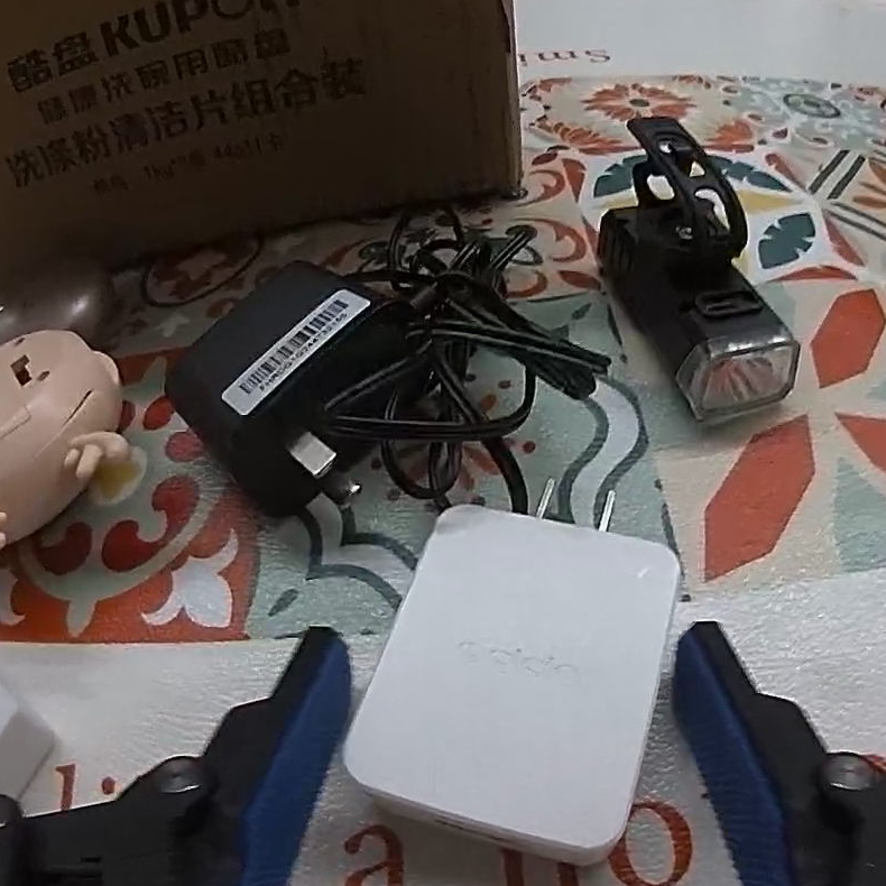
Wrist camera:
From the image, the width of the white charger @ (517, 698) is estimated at 4 centimetres.
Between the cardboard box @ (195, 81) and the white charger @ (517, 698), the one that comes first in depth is the white charger.
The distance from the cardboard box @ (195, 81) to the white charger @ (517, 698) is 19 centimetres.
